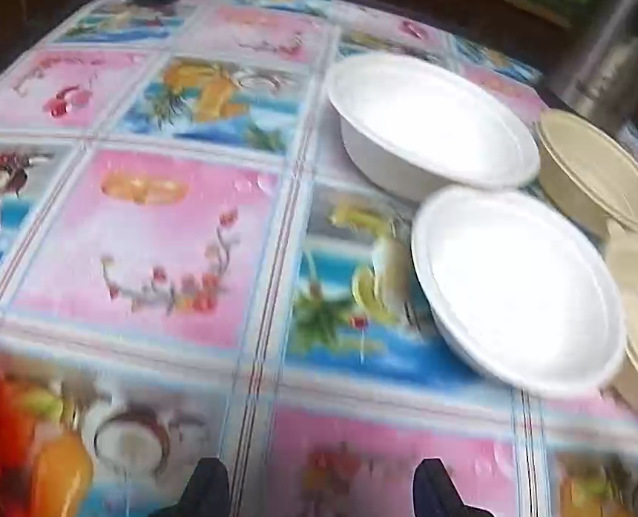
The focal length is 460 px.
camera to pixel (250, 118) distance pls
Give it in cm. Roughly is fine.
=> 32
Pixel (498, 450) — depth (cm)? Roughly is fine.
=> 19
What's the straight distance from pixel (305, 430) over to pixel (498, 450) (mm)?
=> 96
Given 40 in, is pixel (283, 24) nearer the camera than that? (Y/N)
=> Y
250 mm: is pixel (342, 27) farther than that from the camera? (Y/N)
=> Y
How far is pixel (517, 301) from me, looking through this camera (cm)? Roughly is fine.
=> 24
